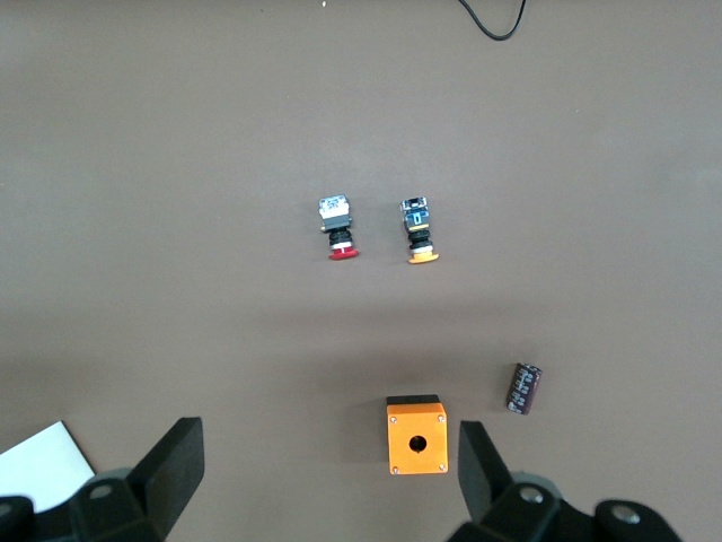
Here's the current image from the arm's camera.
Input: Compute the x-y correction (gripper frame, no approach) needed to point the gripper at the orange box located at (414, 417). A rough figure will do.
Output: Move 76 millimeters right and 160 millimeters down.
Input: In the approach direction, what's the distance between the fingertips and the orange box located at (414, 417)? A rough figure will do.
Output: Approx. 355 millimeters.
